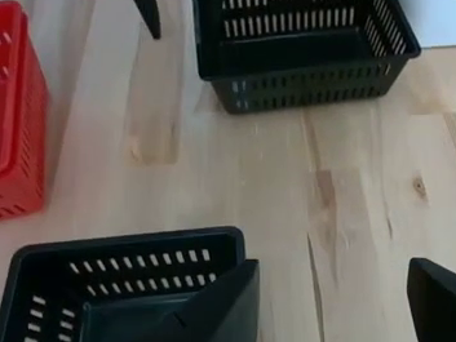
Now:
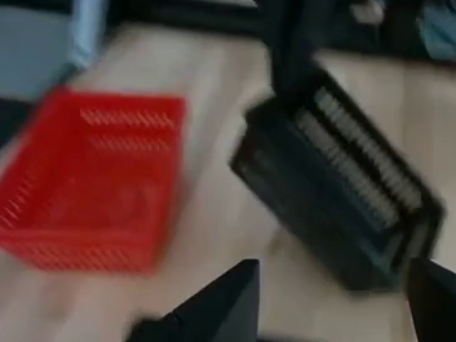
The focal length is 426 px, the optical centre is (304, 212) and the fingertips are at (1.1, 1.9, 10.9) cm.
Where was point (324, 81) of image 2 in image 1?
out of view
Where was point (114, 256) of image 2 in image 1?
out of view
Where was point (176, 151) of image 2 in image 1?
[24, 67]
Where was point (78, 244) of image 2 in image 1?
out of view
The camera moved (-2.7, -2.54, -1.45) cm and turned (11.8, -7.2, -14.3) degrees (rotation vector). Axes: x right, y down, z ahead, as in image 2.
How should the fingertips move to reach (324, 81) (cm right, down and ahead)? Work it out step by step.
In image 1: out of view, so can't triangulate
Depth ≈ 28.5 cm
Right of the camera = (x - centre x) * depth / focal length = (324 - 304) * 28.5 / 426 = 1.3 cm
Down from the camera = (y - centre y) * depth / focal length = (81 - 212) * 28.5 / 426 = -8.8 cm
Offset = (right, down, depth) - fingertips = (1.3, -8.8, 28.5) - (1.1, 1.9, 10.9) = (0.2, -10.7, 17.6) cm
If I closed now, would that point be between the fingertips? no
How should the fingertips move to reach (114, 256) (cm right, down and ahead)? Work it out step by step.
In image 1: out of view, so can't triangulate
Depth ≈ 27.7 cm
Right of the camera = (x - centre x) * depth / focal length = (114 - 304) * 27.7 / 426 = -12.4 cm
Down from the camera = (y - centre y) * depth / focal length = (256 - 212) * 27.7 / 426 = 2.9 cm
Offset = (right, down, depth) - fingertips = (-12.4, 2.9, 27.7) - (1.1, 1.9, 10.9) = (-13.5, 1.0, 16.8) cm
If I closed now, would that point be between the fingertips? no
